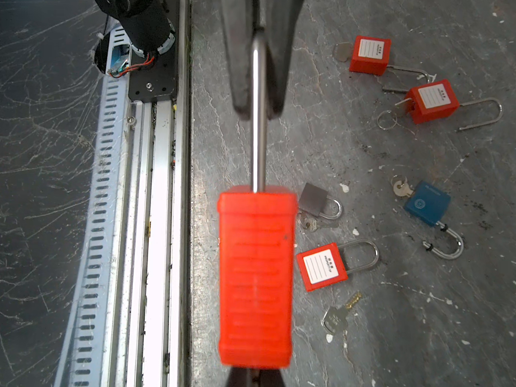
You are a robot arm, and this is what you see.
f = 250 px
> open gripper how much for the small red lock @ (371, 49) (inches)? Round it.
2 inches
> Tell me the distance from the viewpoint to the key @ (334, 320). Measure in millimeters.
271 millimeters
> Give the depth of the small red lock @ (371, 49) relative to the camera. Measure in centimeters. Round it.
33 centimeters
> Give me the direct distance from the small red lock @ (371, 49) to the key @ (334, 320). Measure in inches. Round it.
13 inches
